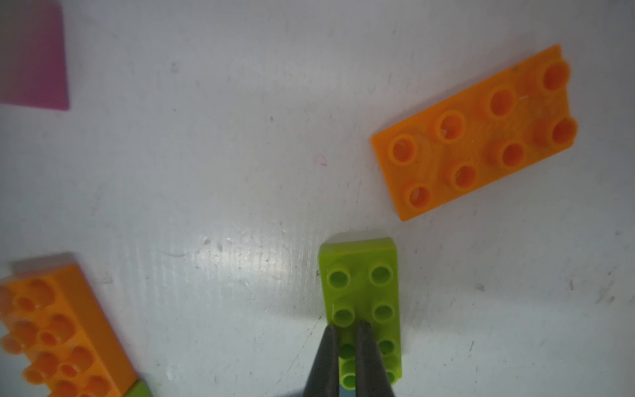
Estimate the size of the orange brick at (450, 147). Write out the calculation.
True span ~ 6.7 cm
Opposite edges: (385, 178), (566, 94)
Span in the image = sqrt((566 - 385)**2 + (178 - 94)**2) = 200 px
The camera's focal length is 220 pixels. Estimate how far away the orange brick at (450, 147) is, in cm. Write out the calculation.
Depth = focal length * true span / span in the image = 220 * 6.7 / 200 = 7.4 cm
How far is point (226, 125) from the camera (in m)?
0.083
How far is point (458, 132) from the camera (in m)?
0.074
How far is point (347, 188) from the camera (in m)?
0.089
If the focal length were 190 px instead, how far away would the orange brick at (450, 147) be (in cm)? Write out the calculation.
Depth = focal length * true span / span in the image = 190 * 6.7 / 200 = 6.4 cm
